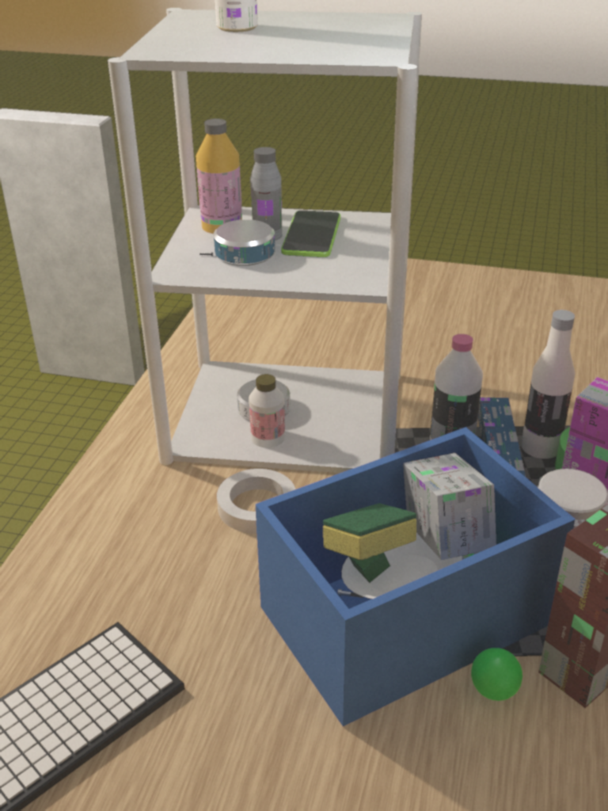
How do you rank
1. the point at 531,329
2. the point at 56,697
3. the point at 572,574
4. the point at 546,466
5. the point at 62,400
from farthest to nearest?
the point at 62,400 > the point at 531,329 > the point at 546,466 > the point at 56,697 > the point at 572,574

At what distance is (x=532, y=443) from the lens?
54.29 inches

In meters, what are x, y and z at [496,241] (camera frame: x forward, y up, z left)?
(3.451, 0.620, -0.728)

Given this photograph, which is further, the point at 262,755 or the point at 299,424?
the point at 299,424

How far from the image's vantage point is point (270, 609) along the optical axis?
1112mm

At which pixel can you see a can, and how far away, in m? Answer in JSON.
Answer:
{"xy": [244, 242], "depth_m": 1.241}

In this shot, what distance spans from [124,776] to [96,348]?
5.903ft

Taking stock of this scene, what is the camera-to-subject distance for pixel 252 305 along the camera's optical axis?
179.4 centimetres

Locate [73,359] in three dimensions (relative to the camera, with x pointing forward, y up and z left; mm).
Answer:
(2665, 133, 673)

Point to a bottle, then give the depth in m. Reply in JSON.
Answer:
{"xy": [457, 390], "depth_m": 1.322}

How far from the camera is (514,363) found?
161.0 cm

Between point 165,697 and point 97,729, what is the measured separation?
81 mm

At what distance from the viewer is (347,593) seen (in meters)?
1.15

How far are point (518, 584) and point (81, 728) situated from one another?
0.51m

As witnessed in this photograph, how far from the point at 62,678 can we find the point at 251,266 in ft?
1.92

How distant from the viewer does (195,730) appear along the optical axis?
1.00 metres

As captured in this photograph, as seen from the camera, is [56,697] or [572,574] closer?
[572,574]

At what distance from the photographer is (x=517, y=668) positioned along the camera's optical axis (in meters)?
1.01

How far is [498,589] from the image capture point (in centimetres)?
101.6
